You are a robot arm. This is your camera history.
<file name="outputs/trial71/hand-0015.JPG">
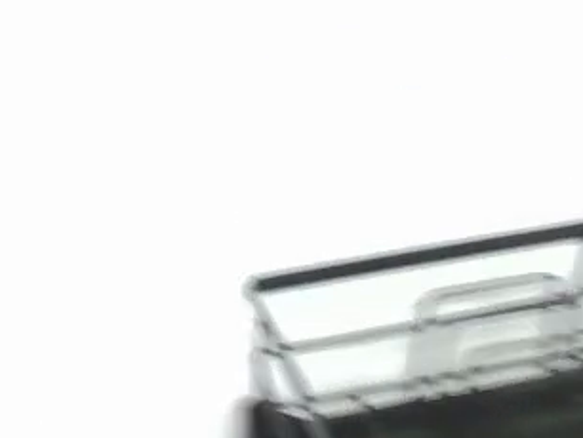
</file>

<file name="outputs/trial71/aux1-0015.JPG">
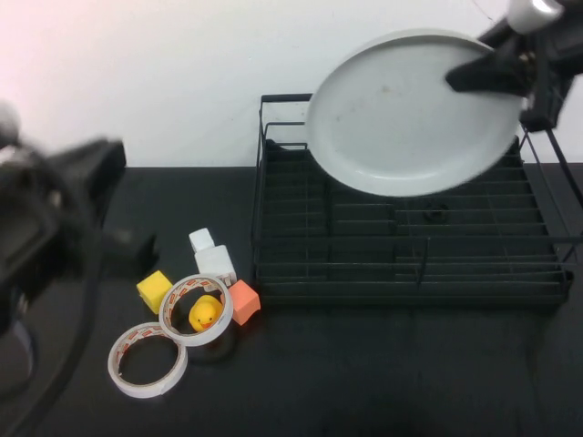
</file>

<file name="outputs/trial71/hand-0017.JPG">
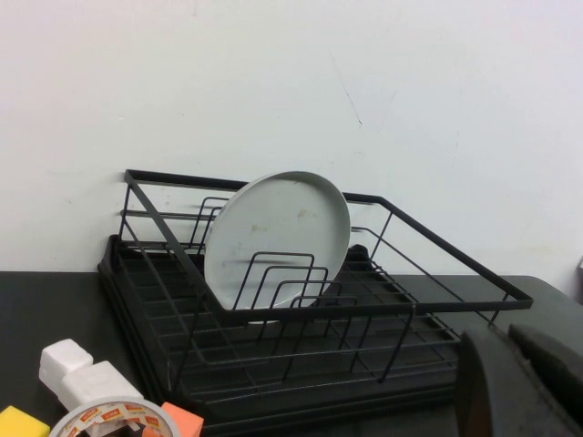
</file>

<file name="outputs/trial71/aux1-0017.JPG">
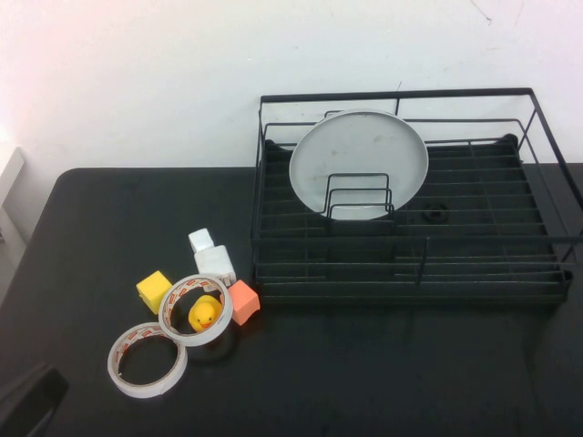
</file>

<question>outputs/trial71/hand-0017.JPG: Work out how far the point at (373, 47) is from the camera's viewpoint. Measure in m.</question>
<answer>The distance between the lens and the point at (373, 47) is 0.724 m.</answer>
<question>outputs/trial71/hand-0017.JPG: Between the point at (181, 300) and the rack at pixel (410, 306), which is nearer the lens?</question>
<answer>In the depth comparison of the rack at pixel (410, 306) and the point at (181, 300), the closer one is the rack at pixel (410, 306).</answer>
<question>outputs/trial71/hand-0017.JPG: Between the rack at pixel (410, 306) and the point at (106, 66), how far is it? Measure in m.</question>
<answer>Measured point to point, the point at (106, 66) and the rack at pixel (410, 306) are 0.404 m apart.</answer>
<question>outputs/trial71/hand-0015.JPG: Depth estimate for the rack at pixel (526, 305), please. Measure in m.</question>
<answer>The camera's distance to the rack at pixel (526, 305) comes out to 0.701 m.</answer>
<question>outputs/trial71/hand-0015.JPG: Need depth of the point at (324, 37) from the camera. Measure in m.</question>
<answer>The depth of the point at (324, 37) is 0.572 m.</answer>
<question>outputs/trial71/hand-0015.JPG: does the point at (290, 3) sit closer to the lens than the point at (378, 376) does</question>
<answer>Yes</answer>
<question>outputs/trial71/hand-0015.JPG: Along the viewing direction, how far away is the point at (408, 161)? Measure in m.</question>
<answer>The camera sees the point at (408, 161) at a depth of 0.623 m.</answer>
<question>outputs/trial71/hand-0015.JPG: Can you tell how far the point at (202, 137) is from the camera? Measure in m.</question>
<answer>Measured from the camera, the point at (202, 137) is 0.584 m away.</answer>
